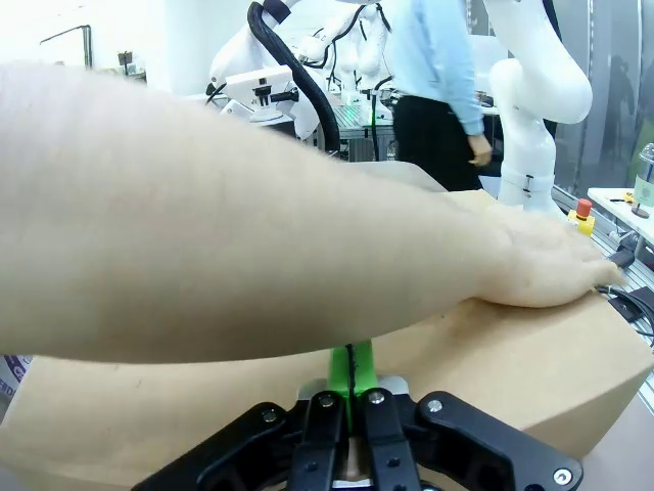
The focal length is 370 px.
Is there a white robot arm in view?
Yes, there's a white robot arm in view.
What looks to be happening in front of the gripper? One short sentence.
Someone is reaching across a brown cardboard surface and resting a hand on it, maybe to steady or position it.
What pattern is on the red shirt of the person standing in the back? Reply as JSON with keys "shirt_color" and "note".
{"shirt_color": "light blue", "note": "The shirt isn't red; it's light blue and looks plain."}
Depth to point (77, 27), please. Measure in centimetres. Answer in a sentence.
Measured from the camera, point (77, 27) is 368.8 cm away.
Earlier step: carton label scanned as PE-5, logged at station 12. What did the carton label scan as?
PE-5
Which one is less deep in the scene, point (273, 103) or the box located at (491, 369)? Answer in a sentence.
Comparing point (273, 103) with the box located at (491, 369), the nearer to the camera is the box located at (491, 369).
